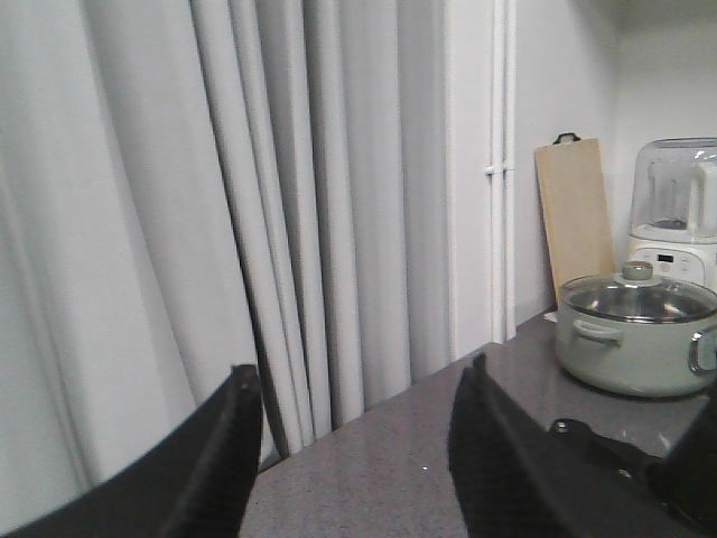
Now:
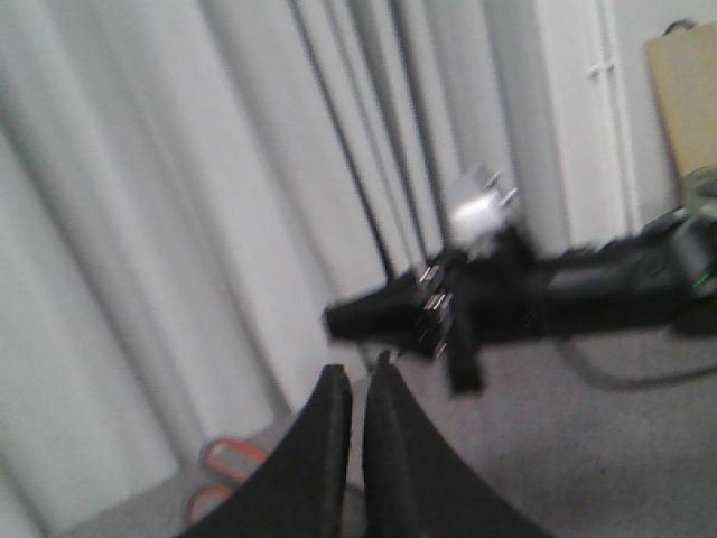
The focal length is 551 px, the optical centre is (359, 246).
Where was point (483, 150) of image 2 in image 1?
[382, 236]
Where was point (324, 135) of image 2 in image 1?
[216, 205]
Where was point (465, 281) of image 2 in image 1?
moved
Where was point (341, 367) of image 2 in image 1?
on the gripper
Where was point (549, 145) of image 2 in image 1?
[445, 236]
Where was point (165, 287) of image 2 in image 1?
out of view
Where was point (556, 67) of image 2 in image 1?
[457, 163]
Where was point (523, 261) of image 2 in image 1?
moved
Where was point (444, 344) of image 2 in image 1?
moved
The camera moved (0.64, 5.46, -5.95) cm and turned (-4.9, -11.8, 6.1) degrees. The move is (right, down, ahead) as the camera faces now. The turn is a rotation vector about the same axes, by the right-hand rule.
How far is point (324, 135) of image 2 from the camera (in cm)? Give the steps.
In image 1: (216, 205)
Lens distortion: small
Without the rotation = (216, 205) rotated by (4.9, 11.8, -6.1) degrees = (326, 168)
Shift in y = 168 - 135 = 33 px
Pixels from centre = 168 - 246 = -78 px
Depth = (focal length * move down - pixels from centre * move ahead) / shift = (551 * 5.46 - (-78) * (-5.95)) / 33 = (3008.46 - 464.1) / 33 = 2544.36 / 33 = 77.1 cm
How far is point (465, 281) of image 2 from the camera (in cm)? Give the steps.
In image 1: it moved, so can't triangulate
Estimated depth ≈ 32.4 cm
